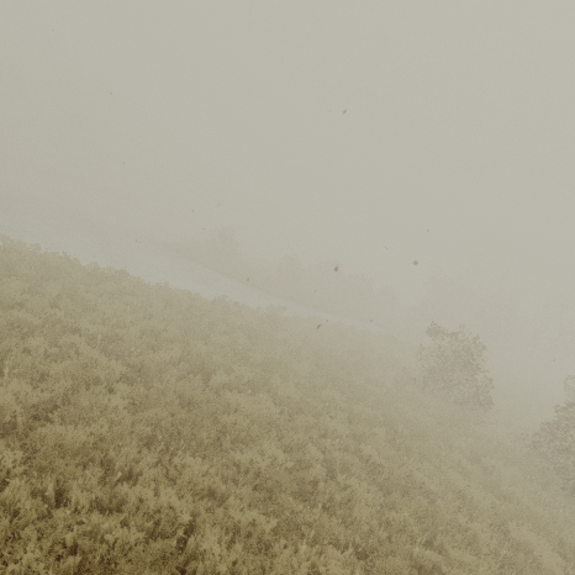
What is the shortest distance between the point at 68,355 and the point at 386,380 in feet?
34.2

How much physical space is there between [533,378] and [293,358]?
2669 cm

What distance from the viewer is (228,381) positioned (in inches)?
361

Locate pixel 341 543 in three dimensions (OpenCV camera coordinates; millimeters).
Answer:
(733, 3576, 5377)

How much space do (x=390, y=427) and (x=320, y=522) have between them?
5682mm

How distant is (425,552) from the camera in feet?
19.1

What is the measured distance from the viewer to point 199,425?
6.44 meters

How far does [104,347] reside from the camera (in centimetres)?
877

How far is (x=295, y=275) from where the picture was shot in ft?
109

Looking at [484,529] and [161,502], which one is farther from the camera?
[484,529]

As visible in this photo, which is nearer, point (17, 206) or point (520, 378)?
point (17, 206)

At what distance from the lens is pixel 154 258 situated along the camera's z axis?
2337cm

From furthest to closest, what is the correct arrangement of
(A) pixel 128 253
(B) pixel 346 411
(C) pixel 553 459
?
(A) pixel 128 253, (C) pixel 553 459, (B) pixel 346 411

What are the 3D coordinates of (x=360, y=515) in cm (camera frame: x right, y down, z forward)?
(106, 334, 569)

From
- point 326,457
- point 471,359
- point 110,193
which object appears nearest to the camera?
point 326,457

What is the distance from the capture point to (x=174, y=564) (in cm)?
387

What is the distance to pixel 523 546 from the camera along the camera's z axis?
22.8ft

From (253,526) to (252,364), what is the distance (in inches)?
246

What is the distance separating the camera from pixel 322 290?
34.9 metres

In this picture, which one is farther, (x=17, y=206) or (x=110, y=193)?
(x=110, y=193)
